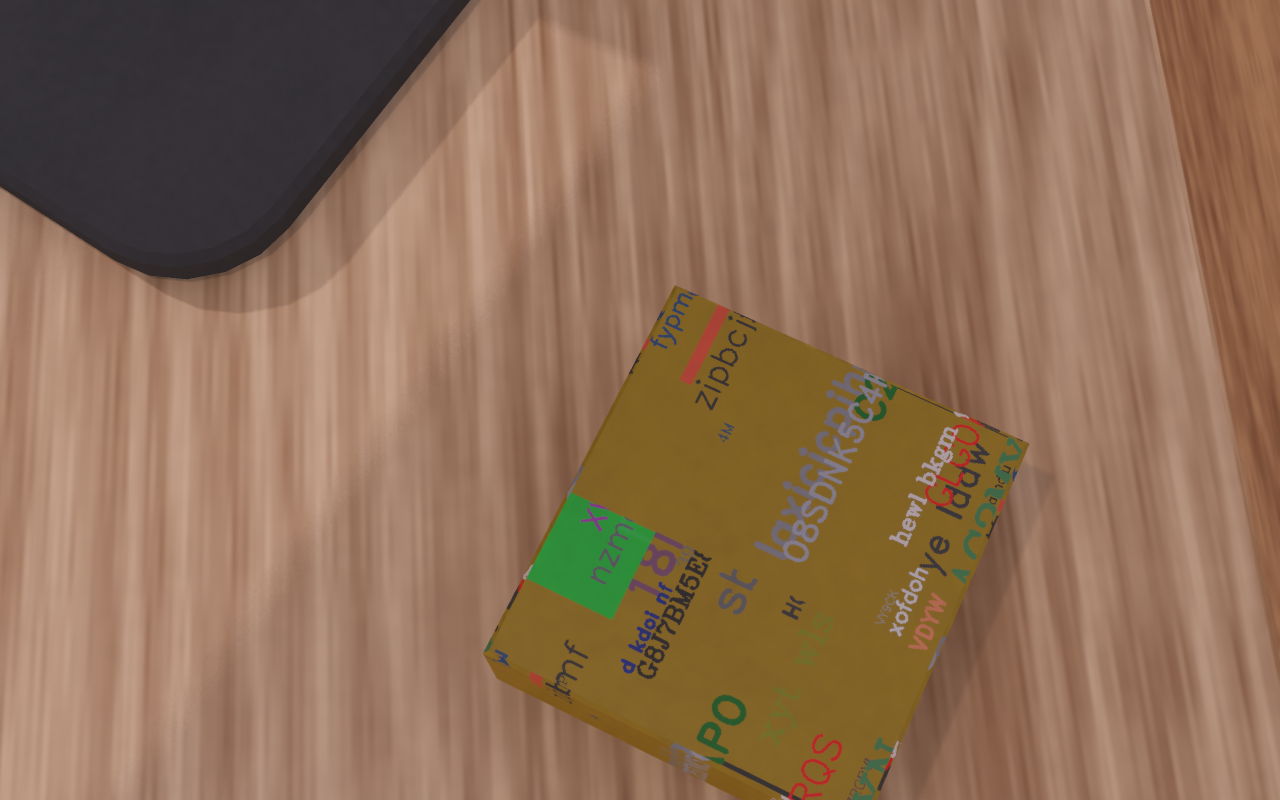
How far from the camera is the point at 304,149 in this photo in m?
0.33

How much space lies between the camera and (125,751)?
300 mm

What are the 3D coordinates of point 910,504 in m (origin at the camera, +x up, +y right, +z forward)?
(-0.019, 0.048, 0.285)

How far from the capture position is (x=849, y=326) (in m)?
0.33

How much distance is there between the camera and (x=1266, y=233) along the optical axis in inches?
39.90

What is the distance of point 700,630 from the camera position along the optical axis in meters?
0.28

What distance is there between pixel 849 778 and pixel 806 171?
0.13 metres

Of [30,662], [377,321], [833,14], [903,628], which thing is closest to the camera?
[903,628]

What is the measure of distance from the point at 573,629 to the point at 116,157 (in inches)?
5.54

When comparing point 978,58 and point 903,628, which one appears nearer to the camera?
point 903,628

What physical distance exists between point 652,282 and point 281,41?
0.09 m

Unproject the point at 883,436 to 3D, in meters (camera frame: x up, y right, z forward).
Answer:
(-0.007, 0.044, 0.289)

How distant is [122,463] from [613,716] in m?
0.12

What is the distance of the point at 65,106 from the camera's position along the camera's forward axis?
33.3 cm

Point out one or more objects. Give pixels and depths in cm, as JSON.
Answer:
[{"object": "box", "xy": [756, 560], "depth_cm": 28.2}]

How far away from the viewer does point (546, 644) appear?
10.91 inches

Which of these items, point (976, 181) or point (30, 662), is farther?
point (976, 181)

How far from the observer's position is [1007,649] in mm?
305
